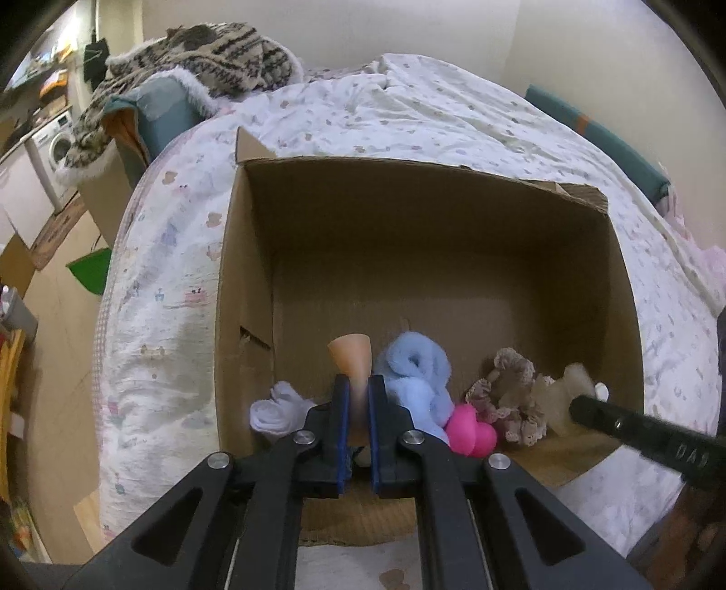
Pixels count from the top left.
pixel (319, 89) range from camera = 0.634 m
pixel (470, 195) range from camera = 0.159 m
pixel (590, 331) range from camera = 0.191 m
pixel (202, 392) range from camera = 0.199 m
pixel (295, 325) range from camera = 0.207 m
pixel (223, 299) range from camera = 0.107 m
